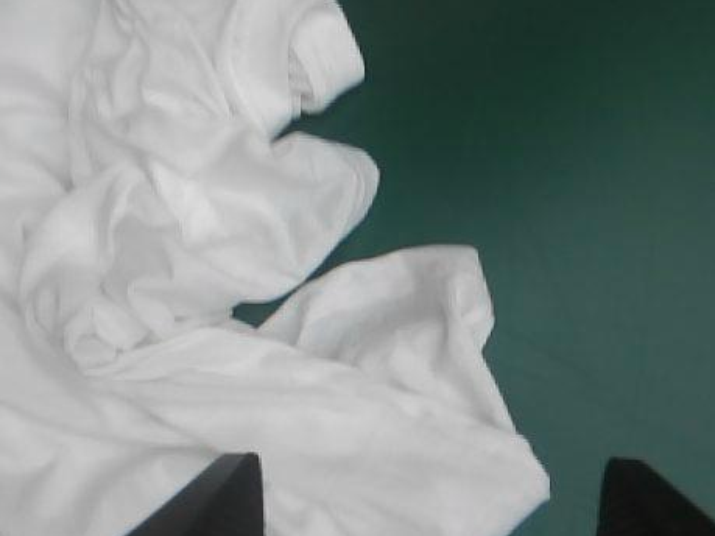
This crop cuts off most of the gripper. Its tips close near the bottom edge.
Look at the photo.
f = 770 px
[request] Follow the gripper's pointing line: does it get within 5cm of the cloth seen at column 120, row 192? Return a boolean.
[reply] False
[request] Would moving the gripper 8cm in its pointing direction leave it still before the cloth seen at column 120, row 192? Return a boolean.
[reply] True
